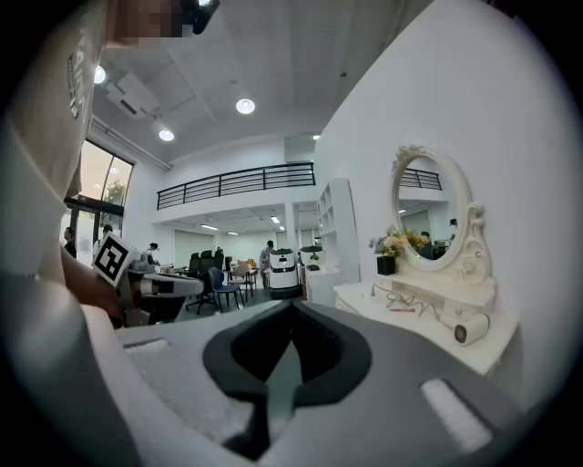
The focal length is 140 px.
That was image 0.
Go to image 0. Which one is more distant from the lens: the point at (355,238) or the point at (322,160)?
the point at (322,160)
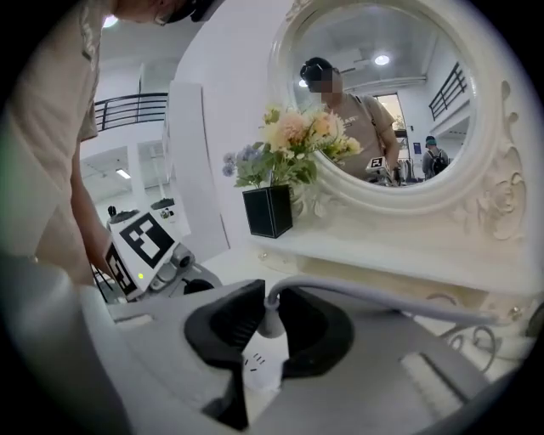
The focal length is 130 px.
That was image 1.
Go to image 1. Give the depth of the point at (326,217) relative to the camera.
31 cm
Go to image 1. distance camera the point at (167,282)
12 cm
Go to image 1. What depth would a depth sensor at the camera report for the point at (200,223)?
86 cm
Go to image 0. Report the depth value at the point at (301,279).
309 cm
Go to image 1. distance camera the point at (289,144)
21 cm
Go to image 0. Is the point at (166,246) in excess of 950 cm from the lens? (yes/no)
no
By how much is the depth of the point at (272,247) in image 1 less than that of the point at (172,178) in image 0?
398 cm
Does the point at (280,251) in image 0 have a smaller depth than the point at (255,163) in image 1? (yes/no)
no
